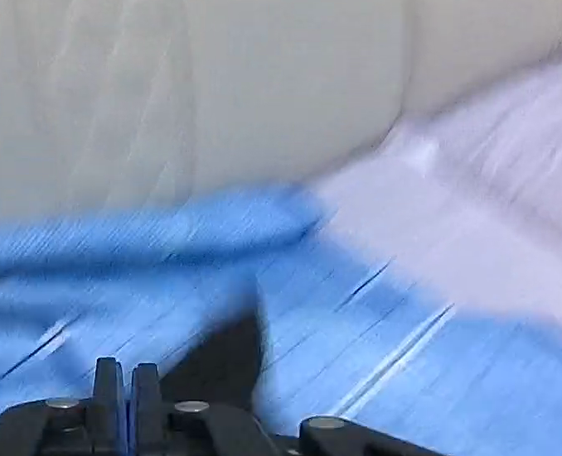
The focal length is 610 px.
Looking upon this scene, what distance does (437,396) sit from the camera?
0.885 ft

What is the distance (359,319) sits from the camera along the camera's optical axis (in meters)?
0.30

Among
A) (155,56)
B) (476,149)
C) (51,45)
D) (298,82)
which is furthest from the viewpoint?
(476,149)

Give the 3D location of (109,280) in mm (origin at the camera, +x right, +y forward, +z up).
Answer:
(-80, 282, -25)

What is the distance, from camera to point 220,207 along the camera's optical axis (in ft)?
1.09

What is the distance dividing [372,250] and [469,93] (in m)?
0.34

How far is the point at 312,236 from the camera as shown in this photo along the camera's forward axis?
0.37 meters

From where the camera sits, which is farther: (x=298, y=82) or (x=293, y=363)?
(x=298, y=82)

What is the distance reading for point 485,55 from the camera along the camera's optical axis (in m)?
0.64

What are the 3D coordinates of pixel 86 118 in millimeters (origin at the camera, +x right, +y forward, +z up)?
(-93, 286, 53)

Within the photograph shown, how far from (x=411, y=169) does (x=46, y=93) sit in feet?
0.99

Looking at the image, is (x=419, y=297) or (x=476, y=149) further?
(x=476, y=149)

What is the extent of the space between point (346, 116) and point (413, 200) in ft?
0.27

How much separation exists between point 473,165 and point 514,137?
0.261 ft

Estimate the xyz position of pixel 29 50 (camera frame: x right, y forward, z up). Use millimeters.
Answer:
(-112, 256, 82)

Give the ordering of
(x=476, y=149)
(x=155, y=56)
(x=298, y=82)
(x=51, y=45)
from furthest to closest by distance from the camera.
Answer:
(x=476, y=149) > (x=298, y=82) > (x=155, y=56) > (x=51, y=45)

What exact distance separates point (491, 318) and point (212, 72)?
0.20m

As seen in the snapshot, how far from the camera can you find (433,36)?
543mm

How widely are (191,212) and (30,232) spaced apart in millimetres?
91

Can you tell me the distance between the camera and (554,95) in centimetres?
68.0

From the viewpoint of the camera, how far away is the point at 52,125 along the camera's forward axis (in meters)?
0.27

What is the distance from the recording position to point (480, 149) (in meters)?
0.56

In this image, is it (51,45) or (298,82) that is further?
(298,82)
